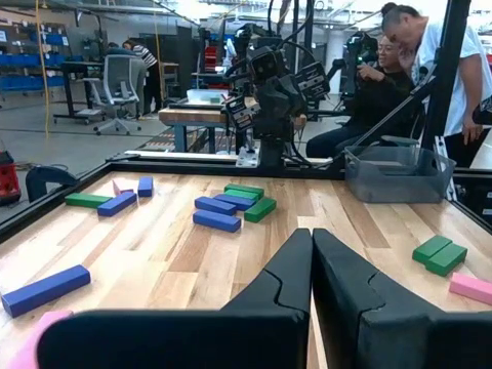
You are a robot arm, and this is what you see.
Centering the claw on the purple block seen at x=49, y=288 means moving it 255 mm to the left and 162 mm down.
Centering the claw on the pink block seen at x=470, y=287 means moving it 208 mm to the right and 185 mm down.
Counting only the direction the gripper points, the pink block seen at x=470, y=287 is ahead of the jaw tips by 226 mm.
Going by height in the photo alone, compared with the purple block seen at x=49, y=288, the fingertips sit higher.
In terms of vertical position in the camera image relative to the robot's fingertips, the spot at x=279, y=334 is further down.
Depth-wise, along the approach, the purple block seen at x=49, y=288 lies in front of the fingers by 190 mm.
